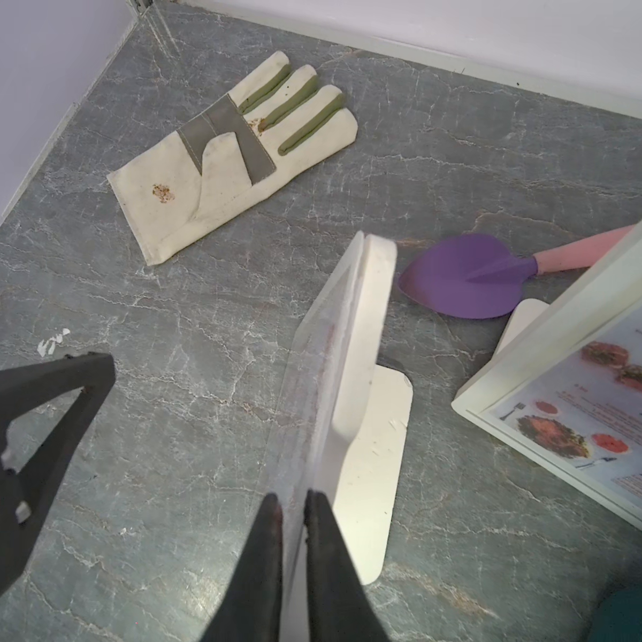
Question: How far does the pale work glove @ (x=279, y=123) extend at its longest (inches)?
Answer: 10 inches

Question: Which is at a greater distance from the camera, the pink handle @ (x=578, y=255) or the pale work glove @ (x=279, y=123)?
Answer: the pale work glove

